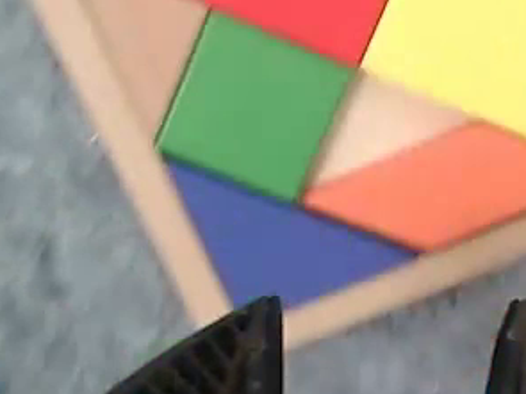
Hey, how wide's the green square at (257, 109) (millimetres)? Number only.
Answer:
38
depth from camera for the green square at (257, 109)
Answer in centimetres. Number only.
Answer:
20.0
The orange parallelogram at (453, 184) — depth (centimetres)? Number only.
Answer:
21.1
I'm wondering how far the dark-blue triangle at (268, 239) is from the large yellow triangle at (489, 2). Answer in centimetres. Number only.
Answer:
8.1
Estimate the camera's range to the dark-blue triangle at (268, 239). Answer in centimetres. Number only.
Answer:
20.6
